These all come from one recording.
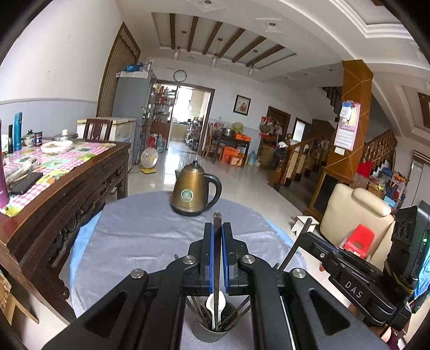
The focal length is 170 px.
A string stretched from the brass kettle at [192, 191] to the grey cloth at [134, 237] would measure 30 cm.
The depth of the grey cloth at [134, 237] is 50 cm.
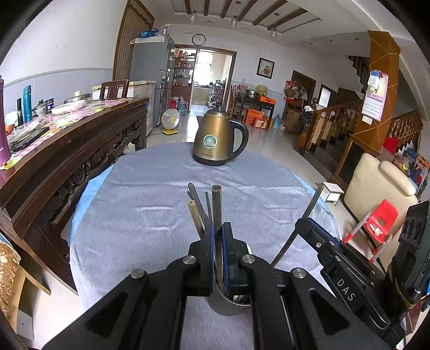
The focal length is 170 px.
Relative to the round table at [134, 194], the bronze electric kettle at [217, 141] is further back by 16 cm.
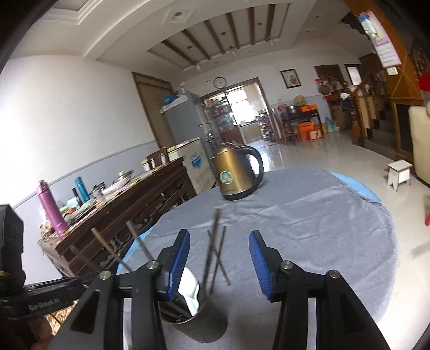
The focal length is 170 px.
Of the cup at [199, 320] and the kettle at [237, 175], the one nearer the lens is the cup.
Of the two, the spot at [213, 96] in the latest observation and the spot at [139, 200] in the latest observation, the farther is the spot at [213, 96] in the latest observation.
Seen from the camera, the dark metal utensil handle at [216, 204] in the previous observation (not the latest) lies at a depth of 11 cm.
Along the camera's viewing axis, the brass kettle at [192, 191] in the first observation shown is 68 cm out.
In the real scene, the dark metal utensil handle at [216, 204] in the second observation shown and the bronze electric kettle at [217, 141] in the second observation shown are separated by 52 cm, point to point.
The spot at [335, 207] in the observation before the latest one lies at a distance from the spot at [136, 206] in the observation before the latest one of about 211 cm.
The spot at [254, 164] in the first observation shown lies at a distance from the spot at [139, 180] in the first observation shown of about 373 cm.
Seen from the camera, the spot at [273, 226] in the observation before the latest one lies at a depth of 43 cm.
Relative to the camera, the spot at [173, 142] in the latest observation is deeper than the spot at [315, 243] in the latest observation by 283 cm.
